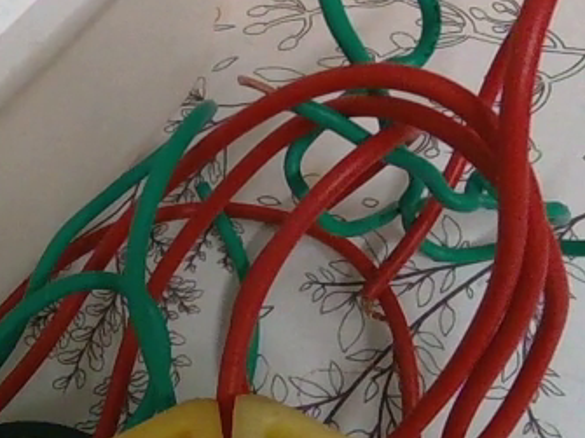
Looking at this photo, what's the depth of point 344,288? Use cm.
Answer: 13.6 cm.
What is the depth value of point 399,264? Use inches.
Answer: 5.3 in.
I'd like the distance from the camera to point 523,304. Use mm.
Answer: 96 mm.
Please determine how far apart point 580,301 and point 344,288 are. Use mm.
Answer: 43 mm.
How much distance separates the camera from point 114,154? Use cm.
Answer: 13.4 cm.
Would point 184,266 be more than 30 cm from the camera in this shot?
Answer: No.
